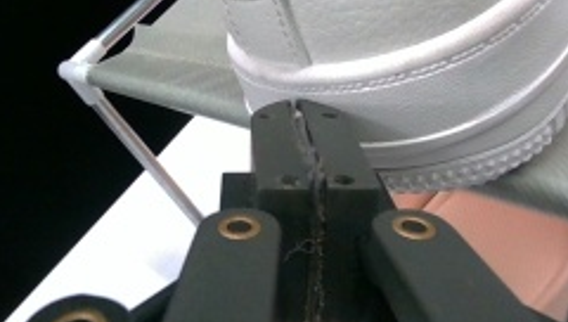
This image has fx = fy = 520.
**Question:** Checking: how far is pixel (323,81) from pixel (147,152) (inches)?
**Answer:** 9 inches

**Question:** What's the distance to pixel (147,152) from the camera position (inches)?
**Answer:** 13 inches

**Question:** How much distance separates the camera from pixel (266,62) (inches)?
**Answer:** 5 inches

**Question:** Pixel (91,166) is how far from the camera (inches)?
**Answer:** 46 inches

